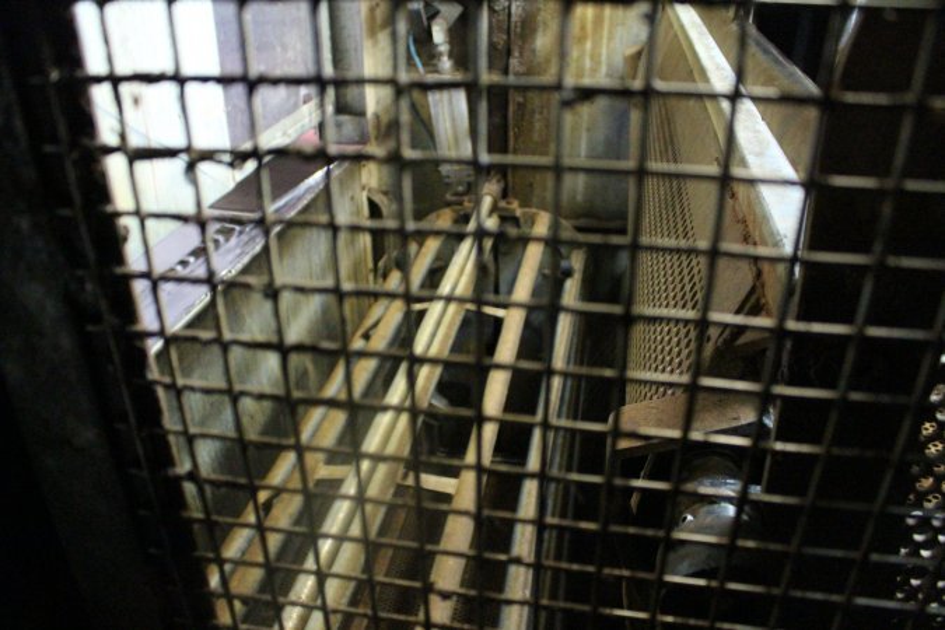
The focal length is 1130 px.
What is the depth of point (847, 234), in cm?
175.7
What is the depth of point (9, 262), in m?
1.938
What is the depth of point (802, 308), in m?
1.791
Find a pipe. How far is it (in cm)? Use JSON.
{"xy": [489, 433], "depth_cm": 294.7}
